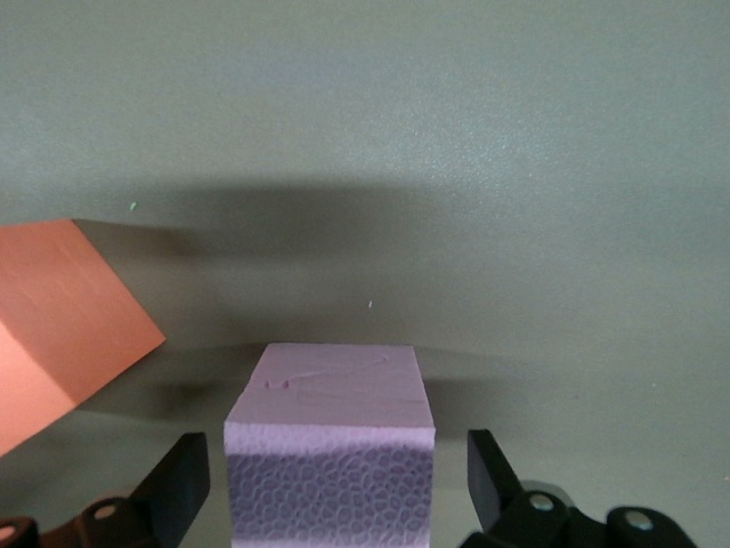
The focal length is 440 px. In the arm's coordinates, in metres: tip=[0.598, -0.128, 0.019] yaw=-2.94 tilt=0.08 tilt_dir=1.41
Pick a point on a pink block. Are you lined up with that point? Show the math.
Pink block: at (331, 430)
Going straight down, the gripper lands at: (338, 436)
Offset right in the image ≈ 0.002 m
Offset up in the image ≈ 0.023 m
Image right, in the arm's axes = (cos(yaw), sin(yaw)) = (cos(-2.94), sin(-2.94)) = (-0.980, -0.200)
Image up, in the arm's axes = (-sin(yaw), cos(yaw)) = (0.200, -0.980)
Move = offset right × image right + offset up × image up = 0.002 × (-0.980, -0.200) + 0.023 × (0.200, -0.980) = (0.003, -0.023) m
Goal = tip + move = (0.598, -0.128) + (0.003, -0.023) = (0.601, -0.151) m
Length of the move = √(0.003² + (-0.023)²) = 0.023 m
Lined up (within 0.02 m)? 0.023 ≥ 0.02, so no
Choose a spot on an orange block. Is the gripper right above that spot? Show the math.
Orange block: at (74, 328)
Going straight down, the gripper lands at: (338, 436)
Offset right in the image ≈ -0.089 m
Offset up in the image ≈ 0.046 m
Image right, in the arm's axes = (cos(yaw), sin(yaw)) = (cos(-2.94), sin(-2.94)) = (-0.980, -0.200)
Image up, in the arm's axes = (-sin(yaw), cos(yaw)) = (0.200, -0.980)
Move = offset right × image right + offset up × image up = -0.089 × (-0.980, -0.200) + 0.046 × (0.200, -0.980) = (0.096, -0.027) m
Goal = tip + move = (0.598, -0.128) + (0.096, -0.027) = (0.694, -0.155) m
Length of the move = √(0.096² + (-0.027)²) = 0.100 m
Lined up (within 0.02 m)? 0.100 ≥ 0.02, so no
